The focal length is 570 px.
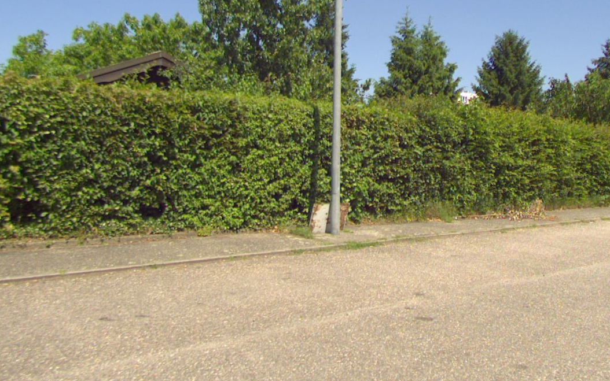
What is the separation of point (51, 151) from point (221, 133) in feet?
8.06

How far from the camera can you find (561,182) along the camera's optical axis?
49.7ft

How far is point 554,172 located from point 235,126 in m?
9.51

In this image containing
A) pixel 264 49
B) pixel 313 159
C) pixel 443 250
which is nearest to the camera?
pixel 443 250

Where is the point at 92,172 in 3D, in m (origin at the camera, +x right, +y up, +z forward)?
(-2.89, 0.24, 7.99)

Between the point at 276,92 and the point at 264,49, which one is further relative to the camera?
the point at 264,49

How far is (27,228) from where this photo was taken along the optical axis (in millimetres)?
7680

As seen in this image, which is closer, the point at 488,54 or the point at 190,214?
the point at 190,214

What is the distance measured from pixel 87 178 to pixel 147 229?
111 centimetres

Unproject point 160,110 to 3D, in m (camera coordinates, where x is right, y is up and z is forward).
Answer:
(-2.10, 1.14, 8.48)

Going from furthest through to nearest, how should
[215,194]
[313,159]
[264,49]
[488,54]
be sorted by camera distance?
[488,54], [264,49], [313,159], [215,194]

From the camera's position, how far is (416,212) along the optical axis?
11667mm

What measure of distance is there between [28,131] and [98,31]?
42.2 ft

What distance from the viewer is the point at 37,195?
7.71 m

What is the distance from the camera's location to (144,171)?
8.53 meters

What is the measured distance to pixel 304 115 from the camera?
32.2ft

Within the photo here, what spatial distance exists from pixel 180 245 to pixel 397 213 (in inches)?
195

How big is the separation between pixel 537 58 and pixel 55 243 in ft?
167

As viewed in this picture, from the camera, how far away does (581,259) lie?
817cm

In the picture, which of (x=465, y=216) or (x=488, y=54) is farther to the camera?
(x=488, y=54)

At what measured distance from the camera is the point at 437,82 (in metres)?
36.7

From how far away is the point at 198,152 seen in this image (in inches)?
349

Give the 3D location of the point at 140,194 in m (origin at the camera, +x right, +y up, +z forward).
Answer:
(-2.37, -0.05, 8.48)
